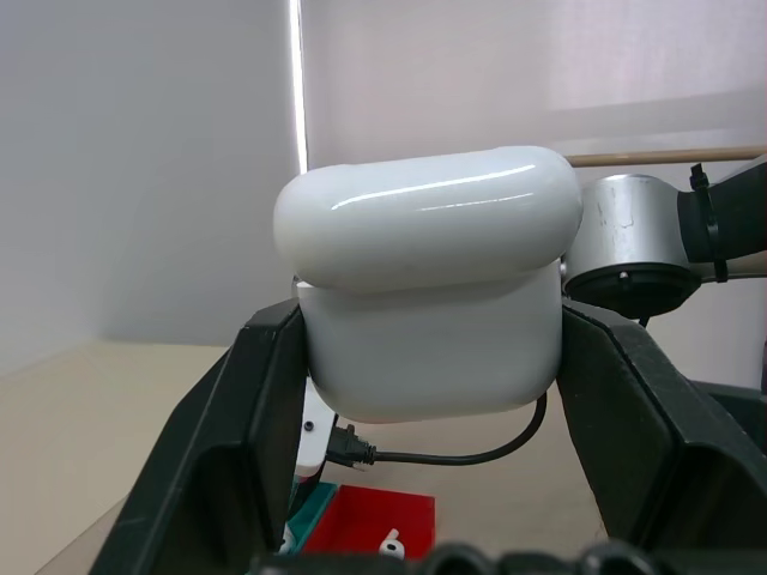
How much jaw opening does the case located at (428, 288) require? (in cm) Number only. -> 4.7
